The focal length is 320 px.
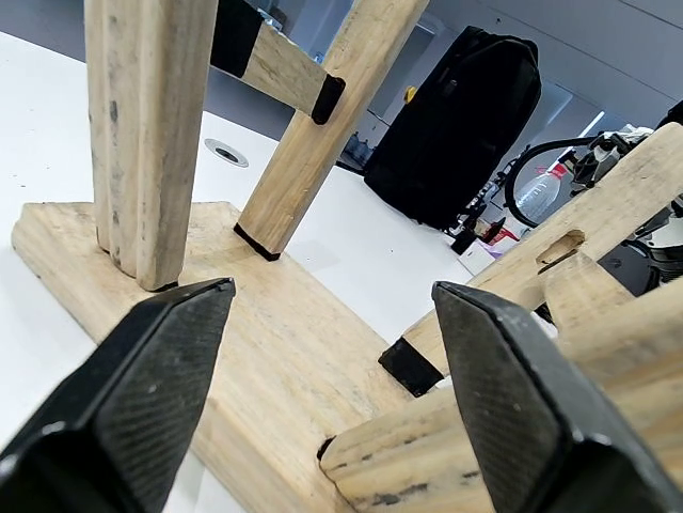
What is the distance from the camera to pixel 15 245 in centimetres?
15.2

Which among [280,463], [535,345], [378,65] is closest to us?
[535,345]

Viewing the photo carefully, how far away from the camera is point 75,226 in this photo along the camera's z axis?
0.510 ft

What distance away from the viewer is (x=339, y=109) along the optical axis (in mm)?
217

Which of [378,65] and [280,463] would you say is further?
[378,65]

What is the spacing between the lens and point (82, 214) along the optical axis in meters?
0.164

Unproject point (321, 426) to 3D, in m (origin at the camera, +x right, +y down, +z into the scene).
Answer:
(-0.008, 0.067, 0.141)

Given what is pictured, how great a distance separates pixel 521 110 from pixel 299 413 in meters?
0.819

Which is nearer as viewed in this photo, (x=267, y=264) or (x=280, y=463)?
(x=280, y=463)

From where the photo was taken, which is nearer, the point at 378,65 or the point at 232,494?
the point at 232,494

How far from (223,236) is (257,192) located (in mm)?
43

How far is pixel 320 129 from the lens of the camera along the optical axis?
0.222 metres

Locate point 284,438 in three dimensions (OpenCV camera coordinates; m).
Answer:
(-0.022, 0.065, 0.128)

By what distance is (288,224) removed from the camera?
0.242m

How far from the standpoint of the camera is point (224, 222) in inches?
9.75

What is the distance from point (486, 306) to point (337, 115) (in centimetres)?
18.9

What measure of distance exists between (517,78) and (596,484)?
0.824 m

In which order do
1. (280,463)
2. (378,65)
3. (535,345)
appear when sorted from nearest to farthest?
(535,345), (280,463), (378,65)

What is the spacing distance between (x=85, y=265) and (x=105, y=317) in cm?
2.8

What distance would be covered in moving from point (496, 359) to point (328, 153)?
19.5 cm

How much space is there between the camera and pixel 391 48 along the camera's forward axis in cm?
20.8

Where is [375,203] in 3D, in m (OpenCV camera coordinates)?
(0.078, -0.158, 0.734)

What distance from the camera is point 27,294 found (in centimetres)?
14.1
